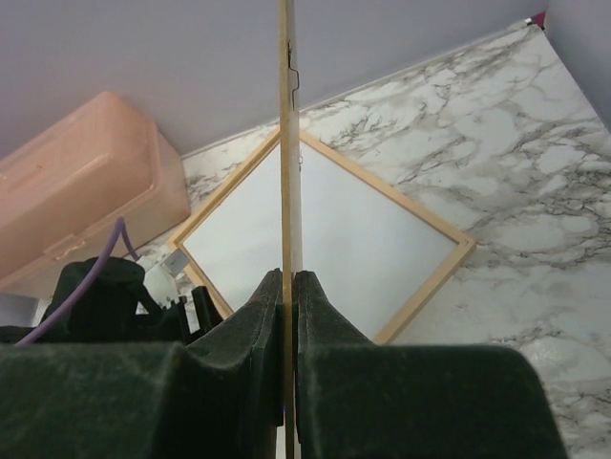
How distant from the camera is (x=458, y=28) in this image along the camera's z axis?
66.0 centimetres

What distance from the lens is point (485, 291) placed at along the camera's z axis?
48.1cm

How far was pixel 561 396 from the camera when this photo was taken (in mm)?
404

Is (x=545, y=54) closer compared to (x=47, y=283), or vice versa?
(x=545, y=54)

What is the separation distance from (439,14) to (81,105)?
67.7 cm

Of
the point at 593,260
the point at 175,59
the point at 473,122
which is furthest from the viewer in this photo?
the point at 175,59

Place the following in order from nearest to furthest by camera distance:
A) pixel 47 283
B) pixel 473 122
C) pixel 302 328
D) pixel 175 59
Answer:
pixel 302 328, pixel 473 122, pixel 175 59, pixel 47 283

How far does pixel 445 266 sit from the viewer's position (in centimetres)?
51.2

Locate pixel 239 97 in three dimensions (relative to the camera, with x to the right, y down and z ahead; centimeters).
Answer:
(-13.6, -26.5, 73.8)

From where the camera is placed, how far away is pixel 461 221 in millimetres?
534

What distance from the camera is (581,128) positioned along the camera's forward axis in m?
0.524

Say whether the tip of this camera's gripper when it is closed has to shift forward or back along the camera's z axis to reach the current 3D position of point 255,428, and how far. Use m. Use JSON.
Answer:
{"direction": "back", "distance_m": 0.088}

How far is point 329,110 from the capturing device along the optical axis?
2.421ft

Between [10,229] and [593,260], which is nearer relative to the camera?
[593,260]

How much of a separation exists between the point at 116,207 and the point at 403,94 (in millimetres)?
552

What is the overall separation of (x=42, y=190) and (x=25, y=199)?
4.2 centimetres

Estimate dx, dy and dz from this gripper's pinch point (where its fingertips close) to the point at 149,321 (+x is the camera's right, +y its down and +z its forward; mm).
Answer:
(-167, 79, 259)

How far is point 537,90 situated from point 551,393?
1.455 feet

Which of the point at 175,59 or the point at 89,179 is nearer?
the point at 89,179

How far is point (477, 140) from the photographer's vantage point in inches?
22.88

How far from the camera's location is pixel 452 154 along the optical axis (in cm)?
58.7

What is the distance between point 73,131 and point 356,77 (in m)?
0.532

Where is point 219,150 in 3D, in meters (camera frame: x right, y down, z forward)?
(-0.194, -0.176, 0.815)

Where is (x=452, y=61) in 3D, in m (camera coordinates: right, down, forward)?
(0.262, -0.306, 0.672)

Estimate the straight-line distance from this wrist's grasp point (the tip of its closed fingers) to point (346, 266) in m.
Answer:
0.428

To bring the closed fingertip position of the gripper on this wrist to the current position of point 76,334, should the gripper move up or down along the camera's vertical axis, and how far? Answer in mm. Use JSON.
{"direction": "down", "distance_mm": 74}

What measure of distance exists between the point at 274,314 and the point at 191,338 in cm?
37.3
